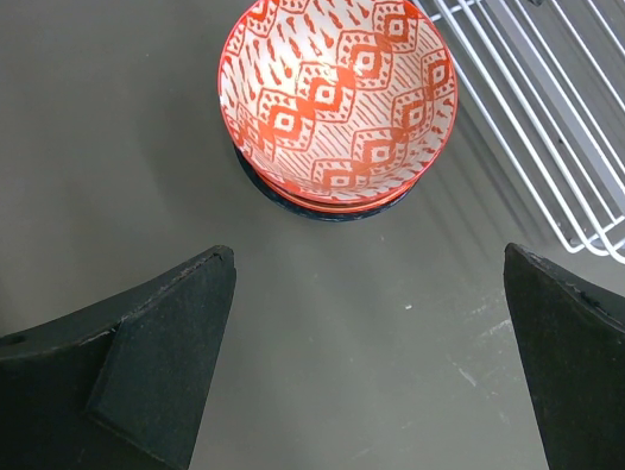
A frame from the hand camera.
**Would it be wrong to say the part of the rack @ (610, 80) is in the right half of the picture?
1) yes
2) no**
2) no

**Which way does the rack @ (610, 80) travel if it's shoved inward, toward the photo's middle, right or left?
1) right
2) left**
2) left

